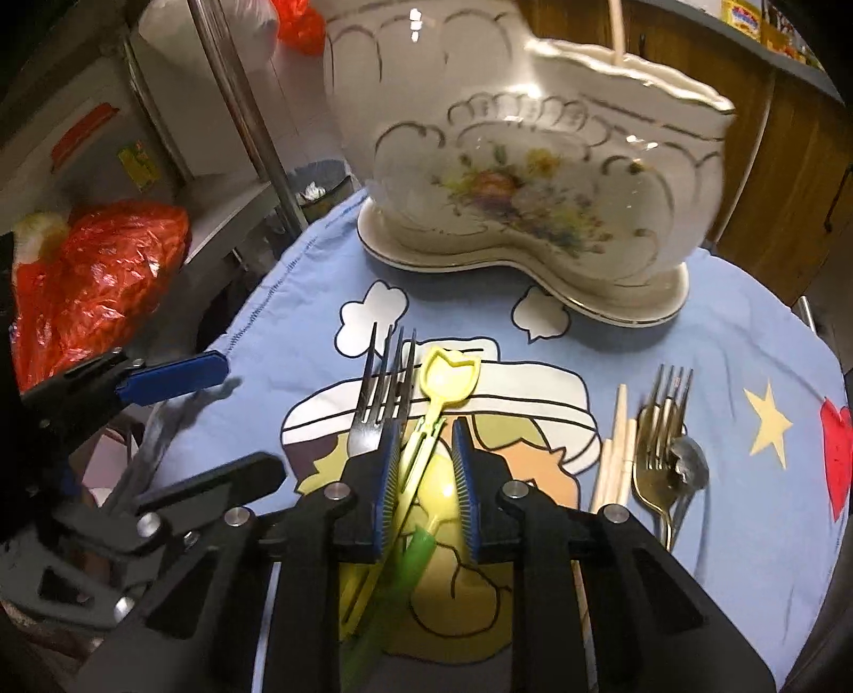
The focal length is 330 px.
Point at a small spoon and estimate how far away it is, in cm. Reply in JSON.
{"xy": [691, 467], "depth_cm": 9.9}
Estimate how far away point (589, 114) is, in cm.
7.0
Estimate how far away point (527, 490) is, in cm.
7.9
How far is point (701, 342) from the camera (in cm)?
12.7
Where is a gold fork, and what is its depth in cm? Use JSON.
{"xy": [659, 419], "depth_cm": 11.7}
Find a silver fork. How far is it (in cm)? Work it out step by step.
Pixel: (380, 391)
Endpoints: (360, 388), (411, 399)
Apparent size = √((411 − 360)² + (399 − 388)²) = 52 px
True size ≈ 2.4 cm
Depth = focal length × true size ÷ apparent size = 330 × 2.4 ÷ 52 = 15.2 cm
